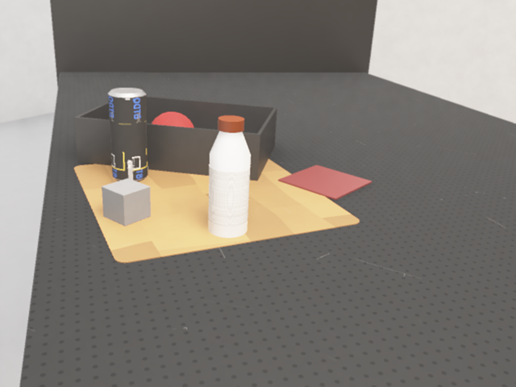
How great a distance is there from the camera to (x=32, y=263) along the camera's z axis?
83.73 inches

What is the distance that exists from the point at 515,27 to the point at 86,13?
2749 mm

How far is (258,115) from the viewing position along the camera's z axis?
99.6 centimetres

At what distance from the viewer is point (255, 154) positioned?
2.686 feet

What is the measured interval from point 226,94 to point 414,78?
259.3 cm

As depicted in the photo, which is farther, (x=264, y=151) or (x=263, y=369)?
(x=264, y=151)

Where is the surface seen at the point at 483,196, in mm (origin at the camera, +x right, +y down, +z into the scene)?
(350, 4, 825)

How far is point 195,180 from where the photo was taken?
2.701ft

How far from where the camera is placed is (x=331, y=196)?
78.2 centimetres

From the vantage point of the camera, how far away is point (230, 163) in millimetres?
609

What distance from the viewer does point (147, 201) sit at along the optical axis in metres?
0.676

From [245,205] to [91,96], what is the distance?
86.5cm

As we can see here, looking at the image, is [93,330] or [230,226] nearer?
[93,330]

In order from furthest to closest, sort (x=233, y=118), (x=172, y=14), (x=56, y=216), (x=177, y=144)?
(x=172, y=14), (x=177, y=144), (x=56, y=216), (x=233, y=118)

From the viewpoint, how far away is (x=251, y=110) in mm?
995

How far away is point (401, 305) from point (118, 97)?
47.2 cm

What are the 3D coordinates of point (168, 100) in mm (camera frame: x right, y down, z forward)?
(-170, -178, 1014)
